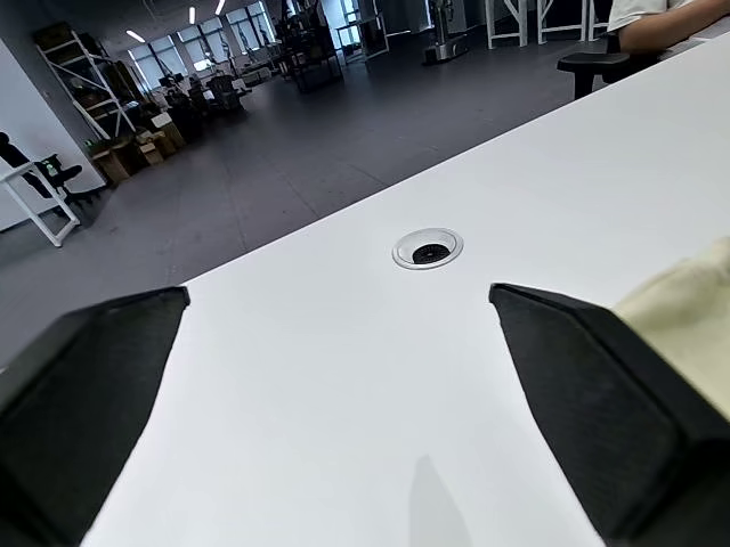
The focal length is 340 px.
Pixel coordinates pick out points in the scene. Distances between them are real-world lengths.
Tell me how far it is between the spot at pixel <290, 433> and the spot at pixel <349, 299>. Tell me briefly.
134 mm or so.

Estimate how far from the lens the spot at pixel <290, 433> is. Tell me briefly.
Roughly 233 mm.

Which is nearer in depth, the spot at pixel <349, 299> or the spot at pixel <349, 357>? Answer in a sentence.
That's the spot at pixel <349, 357>.

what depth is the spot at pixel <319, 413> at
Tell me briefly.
239 mm from the camera.

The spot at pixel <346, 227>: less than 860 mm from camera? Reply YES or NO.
YES

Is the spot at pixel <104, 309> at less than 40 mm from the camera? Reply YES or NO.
NO

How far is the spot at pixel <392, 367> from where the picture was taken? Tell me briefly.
Estimated at 251 mm.

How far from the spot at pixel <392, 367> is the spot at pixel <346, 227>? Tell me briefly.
Looks like 230 mm.

